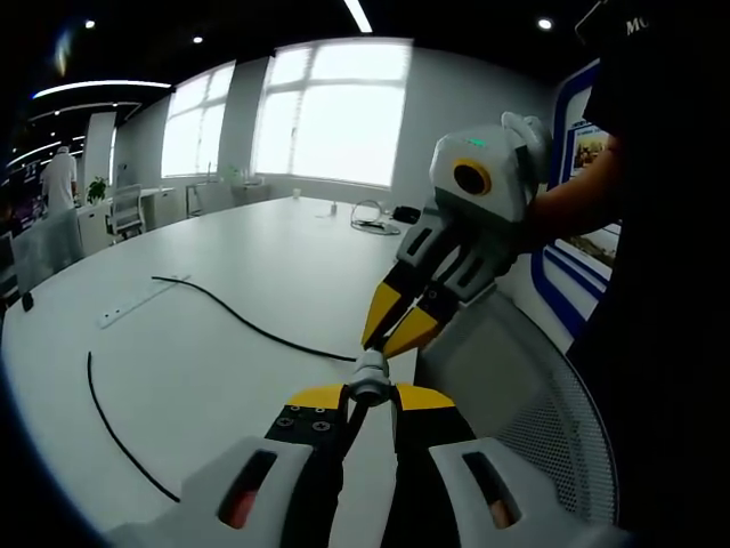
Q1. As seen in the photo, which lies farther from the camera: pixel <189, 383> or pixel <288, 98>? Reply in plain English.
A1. Pixel <288, 98> is farther.

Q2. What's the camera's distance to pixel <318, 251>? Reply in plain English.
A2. Pixel <318, 251> sits about 2.7 ft away.

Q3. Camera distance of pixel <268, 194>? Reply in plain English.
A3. Estimated at 8.5 ft.

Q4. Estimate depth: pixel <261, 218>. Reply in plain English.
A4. Close to 3.8 ft.

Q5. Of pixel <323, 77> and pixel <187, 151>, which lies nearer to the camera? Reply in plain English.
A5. The closer one is pixel <323, 77>.

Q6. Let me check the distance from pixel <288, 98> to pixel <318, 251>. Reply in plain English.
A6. Just about 8.6 ft.

